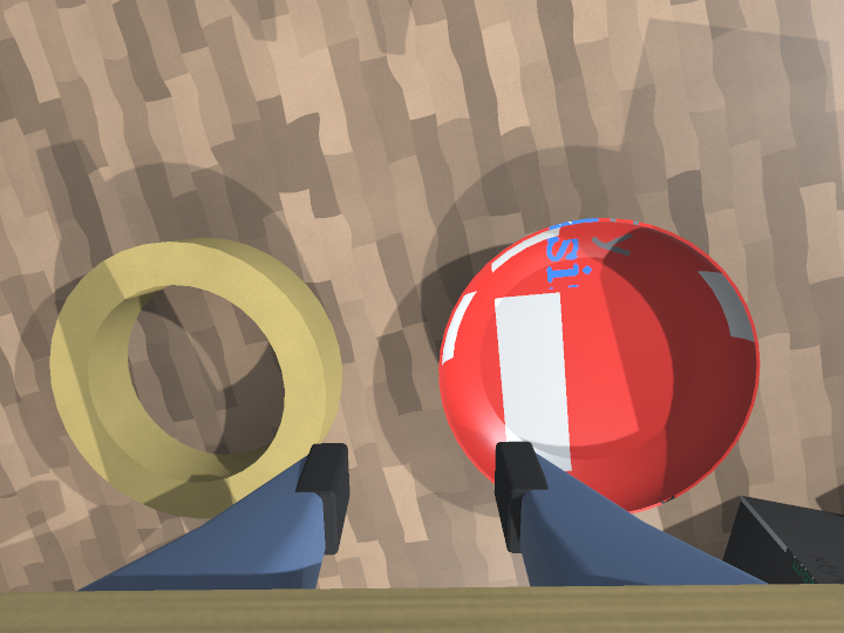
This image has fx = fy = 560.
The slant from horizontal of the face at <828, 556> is 90°.
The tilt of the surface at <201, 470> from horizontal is 90°.
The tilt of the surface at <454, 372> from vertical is 40°.
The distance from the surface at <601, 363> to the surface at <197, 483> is 6.3 in.
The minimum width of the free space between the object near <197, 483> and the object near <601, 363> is 1.6 in.
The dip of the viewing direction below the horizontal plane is 77°.
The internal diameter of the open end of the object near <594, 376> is 4.1 in.
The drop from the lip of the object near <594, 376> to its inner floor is 0.7 in.
